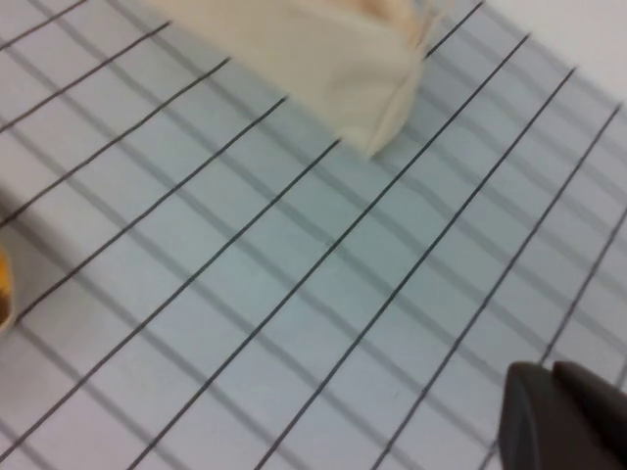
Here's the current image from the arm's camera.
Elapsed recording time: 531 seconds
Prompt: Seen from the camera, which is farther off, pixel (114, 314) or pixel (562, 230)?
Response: Pixel (562, 230)

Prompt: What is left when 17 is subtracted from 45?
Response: Subtracting 17 from 45 leaves 28.

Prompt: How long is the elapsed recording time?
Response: The elapsed recording time is 531 seconds.

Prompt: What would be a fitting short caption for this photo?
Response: Beige object on a striped surface

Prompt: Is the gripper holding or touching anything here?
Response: No, the visible part of the gripper doesn't appear to be holding or touching anything.

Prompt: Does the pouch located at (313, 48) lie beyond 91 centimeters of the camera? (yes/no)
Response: No

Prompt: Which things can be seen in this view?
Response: A pale surface with dark stripes, a beige bag-like object at the top, part of a rounded object with an orange inside at the left edge, and a dark gripper part at the bottom right.

